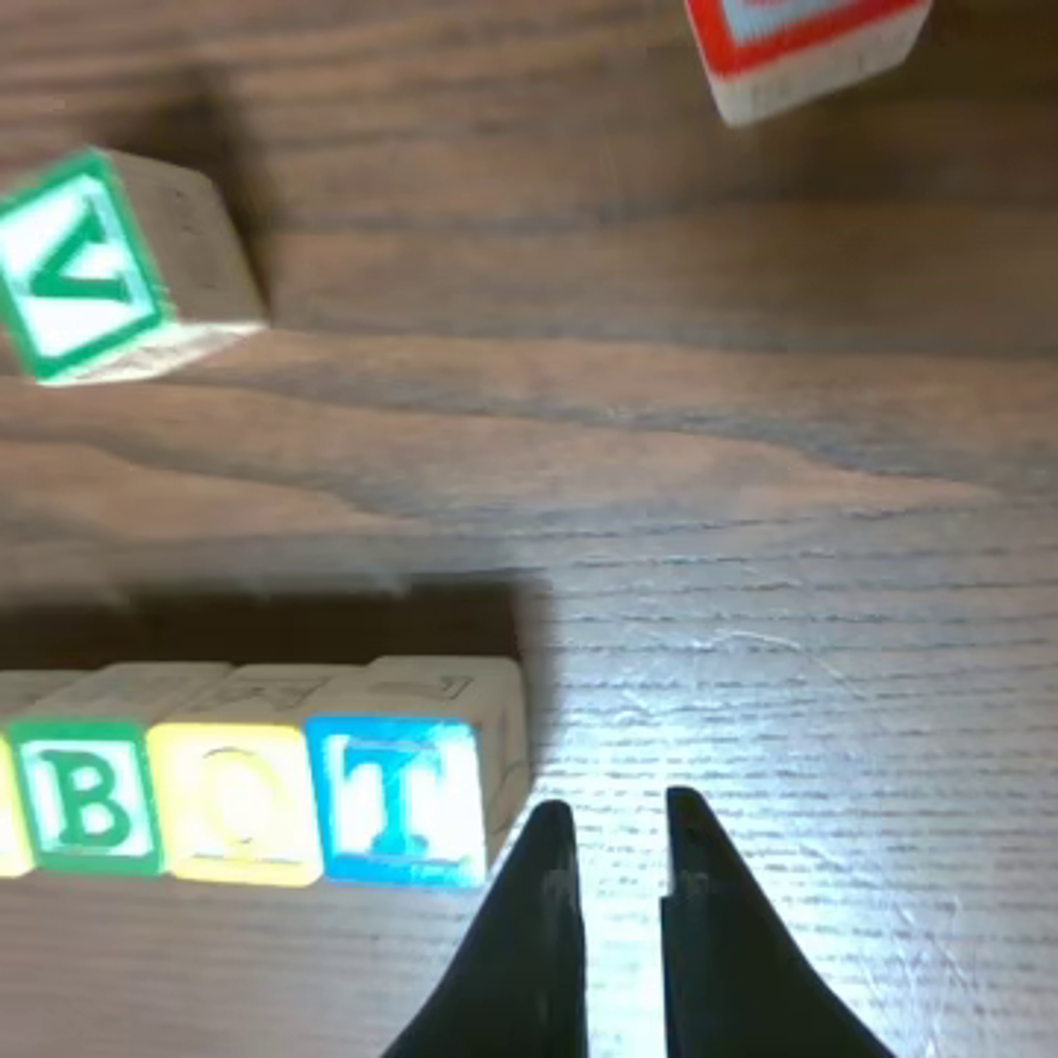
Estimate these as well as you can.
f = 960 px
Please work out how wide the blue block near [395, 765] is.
approximately 2.9 cm
